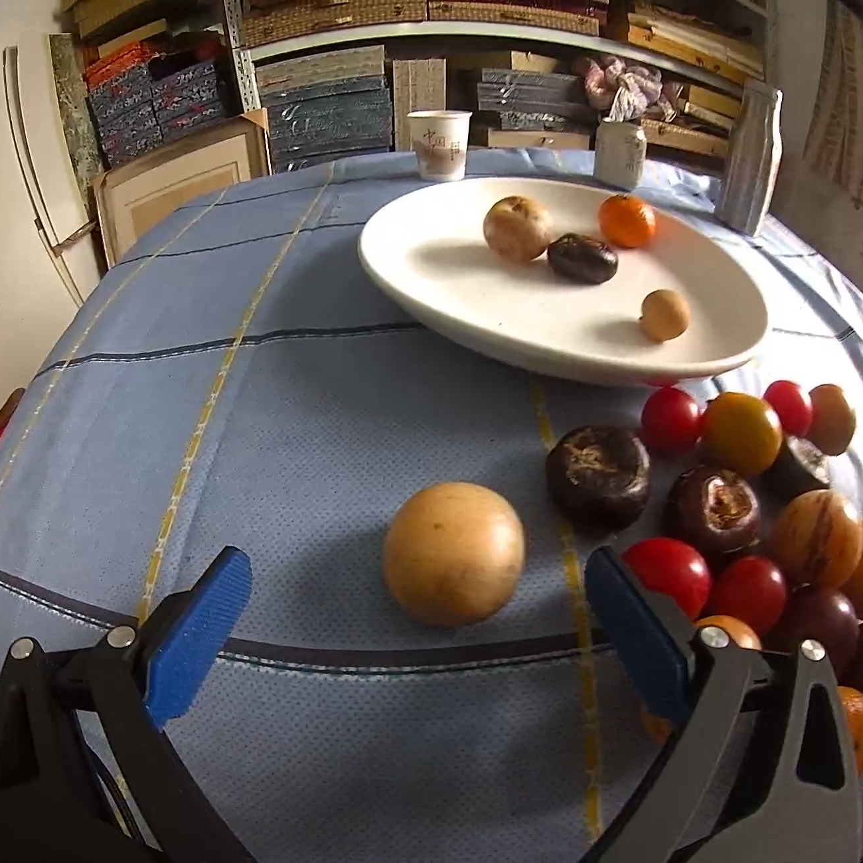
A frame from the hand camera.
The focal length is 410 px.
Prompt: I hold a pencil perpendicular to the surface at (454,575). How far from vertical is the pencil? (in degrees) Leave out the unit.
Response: 28

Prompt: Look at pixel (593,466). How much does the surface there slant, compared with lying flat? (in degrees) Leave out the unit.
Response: 6

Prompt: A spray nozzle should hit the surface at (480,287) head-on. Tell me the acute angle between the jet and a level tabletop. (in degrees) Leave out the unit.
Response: 88

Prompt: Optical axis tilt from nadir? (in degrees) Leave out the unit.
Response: 39

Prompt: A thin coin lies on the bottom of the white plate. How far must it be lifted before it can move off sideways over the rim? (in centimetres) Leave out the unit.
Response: 3

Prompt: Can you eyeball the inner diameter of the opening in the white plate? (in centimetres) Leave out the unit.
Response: 24

